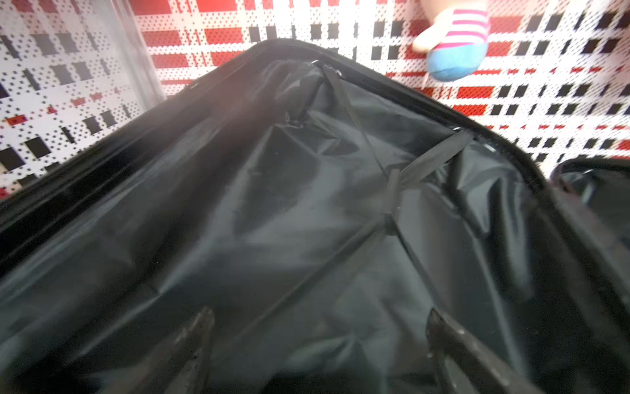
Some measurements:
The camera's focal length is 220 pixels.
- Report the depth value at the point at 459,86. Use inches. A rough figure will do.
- The camera is 17 inches from the point at 459,86.
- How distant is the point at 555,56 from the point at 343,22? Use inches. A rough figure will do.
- That's roughly 15 inches.
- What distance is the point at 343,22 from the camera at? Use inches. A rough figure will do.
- Depth: 15 inches.
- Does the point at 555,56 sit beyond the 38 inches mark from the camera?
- no
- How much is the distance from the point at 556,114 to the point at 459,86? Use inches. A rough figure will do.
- It comes to 8 inches.
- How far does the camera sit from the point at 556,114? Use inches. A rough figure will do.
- The point at 556,114 sits about 18 inches away.
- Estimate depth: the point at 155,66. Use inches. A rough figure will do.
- Somewhere near 17 inches.
